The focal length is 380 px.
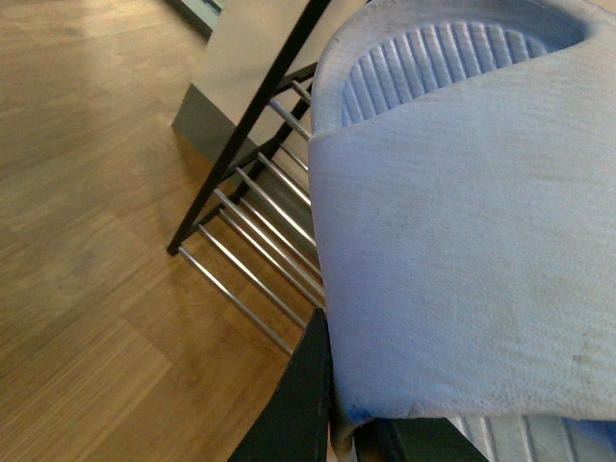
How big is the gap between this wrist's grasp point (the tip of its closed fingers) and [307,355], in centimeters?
2.8

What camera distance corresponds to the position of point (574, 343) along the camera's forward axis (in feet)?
0.19

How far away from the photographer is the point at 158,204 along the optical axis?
0.67m

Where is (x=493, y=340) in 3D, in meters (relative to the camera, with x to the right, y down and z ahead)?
(0.030, 0.017, 0.061)

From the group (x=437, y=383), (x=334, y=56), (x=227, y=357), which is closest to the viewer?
(x=437, y=383)

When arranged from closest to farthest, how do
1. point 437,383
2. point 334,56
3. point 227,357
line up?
point 437,383 → point 334,56 → point 227,357

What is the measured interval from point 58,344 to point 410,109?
546 millimetres

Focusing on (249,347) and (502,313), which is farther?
(249,347)

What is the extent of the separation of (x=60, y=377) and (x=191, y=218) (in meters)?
0.26

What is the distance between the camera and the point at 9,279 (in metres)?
0.49

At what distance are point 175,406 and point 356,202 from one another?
52.8 centimetres

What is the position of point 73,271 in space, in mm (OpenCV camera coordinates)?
(-332, 51, 538)

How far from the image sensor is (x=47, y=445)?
430 mm

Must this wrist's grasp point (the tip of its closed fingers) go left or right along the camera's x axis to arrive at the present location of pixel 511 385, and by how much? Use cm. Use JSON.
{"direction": "right", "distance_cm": 2.4}

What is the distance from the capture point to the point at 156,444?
18.78 inches

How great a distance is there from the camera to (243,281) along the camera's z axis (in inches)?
26.68

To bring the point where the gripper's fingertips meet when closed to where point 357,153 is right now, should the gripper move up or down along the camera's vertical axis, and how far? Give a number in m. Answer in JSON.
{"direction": "up", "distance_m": 0.042}

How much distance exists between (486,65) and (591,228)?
0.06 m

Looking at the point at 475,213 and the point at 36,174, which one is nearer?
the point at 475,213

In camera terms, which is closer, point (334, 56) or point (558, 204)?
point (558, 204)

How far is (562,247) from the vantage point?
0.06 meters

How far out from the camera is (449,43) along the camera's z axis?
0.367 feet

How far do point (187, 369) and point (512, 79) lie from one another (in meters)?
0.56

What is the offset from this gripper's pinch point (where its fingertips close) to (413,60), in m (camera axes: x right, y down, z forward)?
(0.024, -0.076, 0.015)

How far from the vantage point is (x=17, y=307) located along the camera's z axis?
1.578 feet

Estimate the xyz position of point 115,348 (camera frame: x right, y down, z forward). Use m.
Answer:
(-0.261, 0.153, 0.513)

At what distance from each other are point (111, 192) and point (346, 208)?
2.154ft
